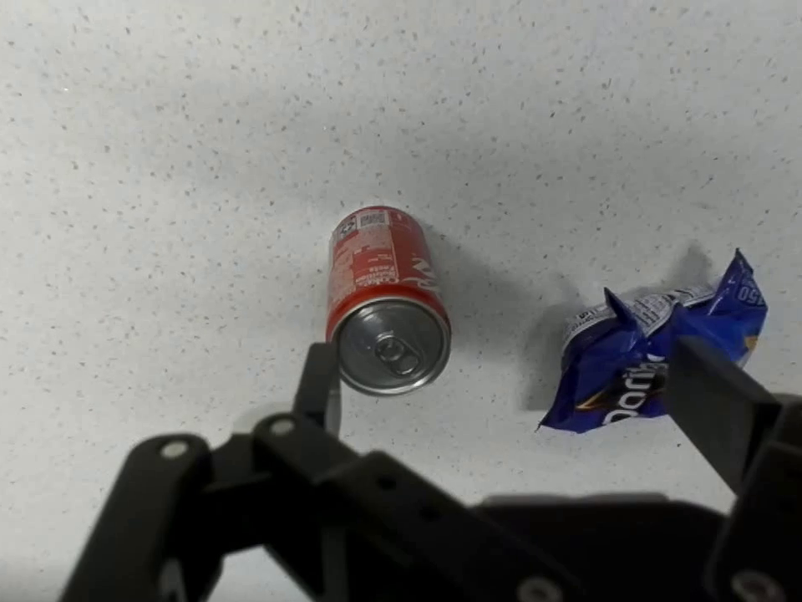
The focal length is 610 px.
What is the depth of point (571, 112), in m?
0.327
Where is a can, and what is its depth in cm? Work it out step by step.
Pixel: (388, 320)
Endpoints: (329, 316), (437, 285)
Apparent span = sqrt((437 - 329)^2 + (316 - 285)^2) = 112 px
Actual span ≈ 5.1 cm
Depth = focal length * actual span / apparent span = 610 * 5.1 / 112 = 27.8 cm
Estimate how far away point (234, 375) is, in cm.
39.5
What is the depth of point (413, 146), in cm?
33.0
